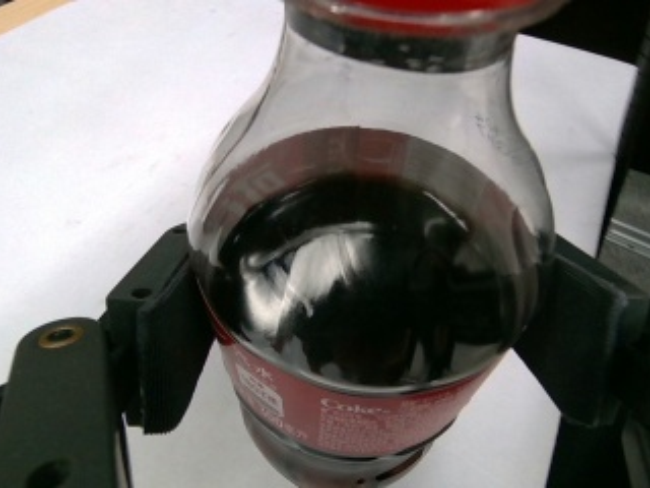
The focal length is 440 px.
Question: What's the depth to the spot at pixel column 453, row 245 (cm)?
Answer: 6.7 centimetres from the camera.

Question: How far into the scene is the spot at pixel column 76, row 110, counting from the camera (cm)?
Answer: It's 31.7 centimetres away.

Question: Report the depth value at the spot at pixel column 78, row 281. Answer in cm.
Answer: Looks like 23.2 centimetres.

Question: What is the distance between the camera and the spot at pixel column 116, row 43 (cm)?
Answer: The spot at pixel column 116, row 43 sits about 37.7 centimetres away.

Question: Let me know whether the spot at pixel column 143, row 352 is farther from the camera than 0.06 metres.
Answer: Yes.

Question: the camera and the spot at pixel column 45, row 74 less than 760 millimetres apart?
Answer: Yes.

